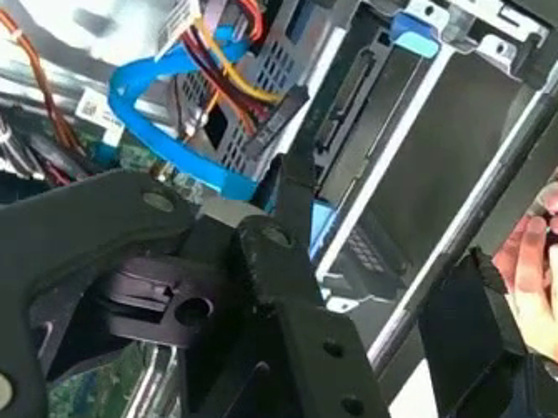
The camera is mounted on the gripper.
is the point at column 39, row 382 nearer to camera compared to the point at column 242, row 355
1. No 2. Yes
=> 2
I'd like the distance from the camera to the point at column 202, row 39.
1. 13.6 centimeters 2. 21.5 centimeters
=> 2
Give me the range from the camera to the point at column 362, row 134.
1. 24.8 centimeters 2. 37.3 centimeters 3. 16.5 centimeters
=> 1
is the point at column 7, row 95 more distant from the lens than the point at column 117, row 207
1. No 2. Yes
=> 2
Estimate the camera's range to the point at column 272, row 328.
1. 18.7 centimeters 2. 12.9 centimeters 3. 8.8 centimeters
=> 3
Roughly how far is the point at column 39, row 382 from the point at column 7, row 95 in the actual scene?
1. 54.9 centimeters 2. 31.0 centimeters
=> 2
